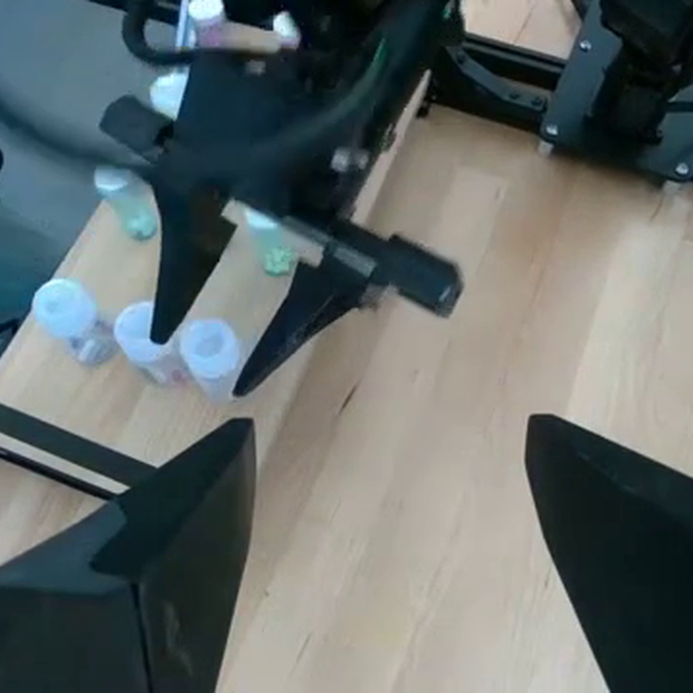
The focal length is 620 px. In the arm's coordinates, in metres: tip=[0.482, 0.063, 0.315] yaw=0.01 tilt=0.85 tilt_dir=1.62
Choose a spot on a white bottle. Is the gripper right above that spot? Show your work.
White bottle: pixel (135, 347)
Spot straight below the gripper: (382, 608)
Offset right in the picture: about -0.144 m
Offset up in the picture: about 0.132 m
Picture right, in the arm's axes = (cos(yaw), sin(yaw)) = (cos(0.01), sin(0.01)) = (1.000, 0.010)
Picture up, in the arm's axes = (-sin(yaw), cos(yaw)) = (-0.010, 1.000)
Move = offset right * picture right + offset up * picture up = -0.144 * (1.000, 0.010) + 0.132 * (-0.010, 1.000) = (-0.145, 0.131) m
Target = tip + move = (0.482, 0.063) + (-0.145, 0.131) = (0.337, 0.194) m
Distance to move = sqrt((-0.145)^2 + 0.131^2) = 0.195 m
Lined up (within 0.02 m)? 0.195 >= 0.02, so no
